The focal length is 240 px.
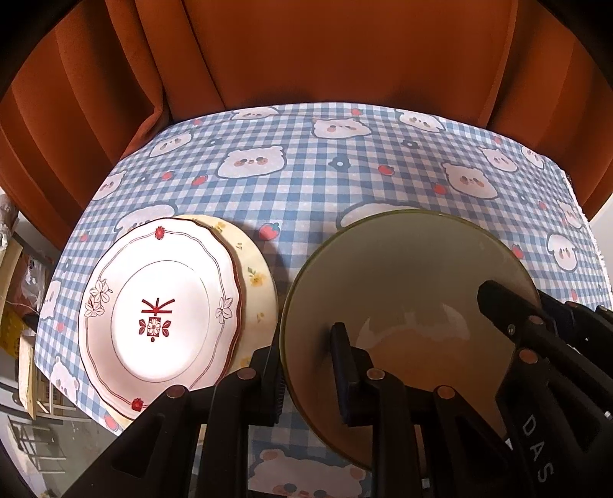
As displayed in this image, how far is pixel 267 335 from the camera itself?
15.1 centimetres

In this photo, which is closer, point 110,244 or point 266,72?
point 110,244

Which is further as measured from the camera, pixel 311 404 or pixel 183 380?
pixel 183 380

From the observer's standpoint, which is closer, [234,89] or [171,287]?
[171,287]

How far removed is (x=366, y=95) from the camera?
0.374 meters

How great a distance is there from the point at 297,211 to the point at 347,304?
0.156 metres

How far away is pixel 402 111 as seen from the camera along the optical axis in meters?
0.374

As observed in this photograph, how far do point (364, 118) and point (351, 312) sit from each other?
15.54 inches

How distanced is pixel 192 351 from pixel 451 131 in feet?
1.817

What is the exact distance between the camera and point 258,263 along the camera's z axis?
0.580ft

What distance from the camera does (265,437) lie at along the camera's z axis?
151 millimetres

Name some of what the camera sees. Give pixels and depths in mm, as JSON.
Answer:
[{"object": "olive bowl", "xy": [410, 307], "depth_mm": 138}, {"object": "table", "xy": [307, 176], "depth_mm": 285}]

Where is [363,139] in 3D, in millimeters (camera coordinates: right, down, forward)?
(87, -203, 328)

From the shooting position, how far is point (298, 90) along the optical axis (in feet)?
1.243

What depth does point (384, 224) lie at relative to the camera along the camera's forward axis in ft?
0.397

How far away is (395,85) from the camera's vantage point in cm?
34.2

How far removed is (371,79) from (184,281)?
47.0 cm

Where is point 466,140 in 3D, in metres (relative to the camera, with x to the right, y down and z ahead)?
(0.324, -0.263, 0.350)
